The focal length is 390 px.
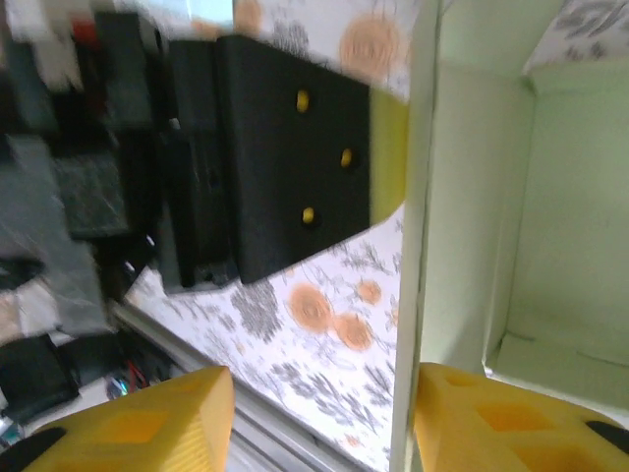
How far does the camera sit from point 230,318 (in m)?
0.369

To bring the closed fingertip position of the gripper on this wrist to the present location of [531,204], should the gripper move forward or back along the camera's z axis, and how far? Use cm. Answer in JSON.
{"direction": "forward", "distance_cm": 11.9}

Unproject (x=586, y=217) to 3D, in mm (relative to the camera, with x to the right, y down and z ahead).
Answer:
(141, -9, 199)

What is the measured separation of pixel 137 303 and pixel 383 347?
31.6cm

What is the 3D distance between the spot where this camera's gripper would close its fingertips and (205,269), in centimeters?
4.0

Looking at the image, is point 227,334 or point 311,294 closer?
point 311,294

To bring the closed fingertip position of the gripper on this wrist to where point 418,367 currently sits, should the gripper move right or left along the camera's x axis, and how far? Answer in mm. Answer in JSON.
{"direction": "right", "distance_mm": 22}

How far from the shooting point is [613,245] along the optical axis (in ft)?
0.641

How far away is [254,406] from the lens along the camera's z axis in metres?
0.379

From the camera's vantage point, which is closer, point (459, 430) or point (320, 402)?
point (459, 430)

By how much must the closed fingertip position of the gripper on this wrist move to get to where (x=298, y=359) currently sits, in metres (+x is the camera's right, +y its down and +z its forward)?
(-0.018, 0.072, 0.240)

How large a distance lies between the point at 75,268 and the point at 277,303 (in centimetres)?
26.2

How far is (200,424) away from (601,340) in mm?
225

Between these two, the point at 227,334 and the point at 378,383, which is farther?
the point at 227,334

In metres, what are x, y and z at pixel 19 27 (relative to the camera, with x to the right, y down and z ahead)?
(-0.364, -0.254, 0.464)

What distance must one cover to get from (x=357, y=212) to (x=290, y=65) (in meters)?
0.038

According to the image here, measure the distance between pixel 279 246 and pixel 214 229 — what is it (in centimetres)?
1.7

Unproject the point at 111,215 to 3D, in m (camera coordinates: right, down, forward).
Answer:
(-0.040, -0.004, 0.073)

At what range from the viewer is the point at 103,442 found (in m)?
0.060

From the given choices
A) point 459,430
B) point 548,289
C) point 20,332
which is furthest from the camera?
point 20,332

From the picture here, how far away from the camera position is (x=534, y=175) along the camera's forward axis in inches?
8.19

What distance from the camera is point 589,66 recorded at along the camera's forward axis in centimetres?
18.5

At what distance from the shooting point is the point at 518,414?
7.0 centimetres

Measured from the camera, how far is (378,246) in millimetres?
268

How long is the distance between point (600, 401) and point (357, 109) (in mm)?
210

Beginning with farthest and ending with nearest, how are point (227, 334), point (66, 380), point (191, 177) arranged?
point (66, 380), point (227, 334), point (191, 177)

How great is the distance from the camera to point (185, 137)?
88 millimetres
